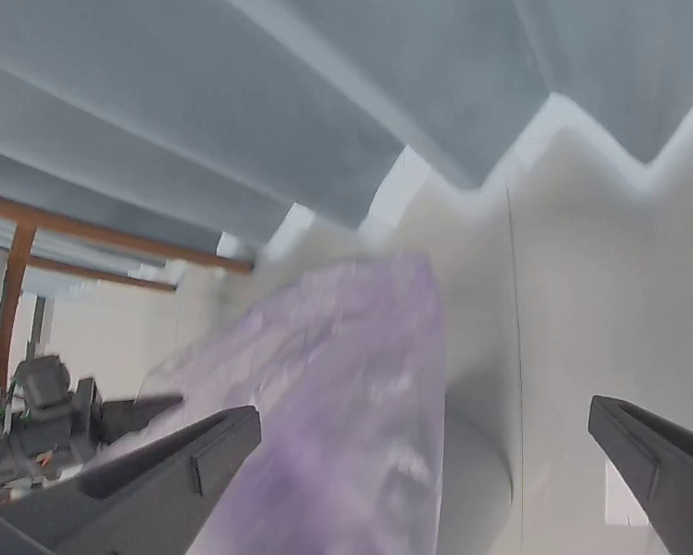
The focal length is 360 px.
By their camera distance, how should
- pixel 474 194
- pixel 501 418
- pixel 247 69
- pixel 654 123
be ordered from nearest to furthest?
pixel 654 123 → pixel 247 69 → pixel 501 418 → pixel 474 194

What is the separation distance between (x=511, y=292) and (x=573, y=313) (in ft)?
0.237

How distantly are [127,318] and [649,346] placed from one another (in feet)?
4.248

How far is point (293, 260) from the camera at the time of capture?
2.028ft

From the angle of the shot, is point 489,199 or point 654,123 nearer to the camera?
point 654,123

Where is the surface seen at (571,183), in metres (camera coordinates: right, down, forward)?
(0.245, -0.101, 0.336)

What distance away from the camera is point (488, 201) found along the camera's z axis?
40.2 centimetres

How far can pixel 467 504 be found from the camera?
13.70 inches

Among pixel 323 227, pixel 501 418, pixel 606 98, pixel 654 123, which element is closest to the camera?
pixel 654 123

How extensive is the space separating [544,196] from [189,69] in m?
0.377

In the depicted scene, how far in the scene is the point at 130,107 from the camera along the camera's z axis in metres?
0.262

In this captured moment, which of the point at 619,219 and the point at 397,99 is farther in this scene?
the point at 619,219

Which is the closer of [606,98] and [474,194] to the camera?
[606,98]

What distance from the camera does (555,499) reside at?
301 millimetres

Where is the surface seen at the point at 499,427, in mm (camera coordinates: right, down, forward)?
(158, 166, 355)

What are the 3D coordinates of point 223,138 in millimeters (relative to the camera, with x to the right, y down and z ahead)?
(-118, -125, 321)

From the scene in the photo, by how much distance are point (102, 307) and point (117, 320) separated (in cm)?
22.7

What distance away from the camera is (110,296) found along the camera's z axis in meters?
1.259

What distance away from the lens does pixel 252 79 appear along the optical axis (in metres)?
0.300

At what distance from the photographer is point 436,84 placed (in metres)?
0.245

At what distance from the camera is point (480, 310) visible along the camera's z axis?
390 mm

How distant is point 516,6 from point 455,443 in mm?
439

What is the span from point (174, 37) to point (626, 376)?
19.70 inches
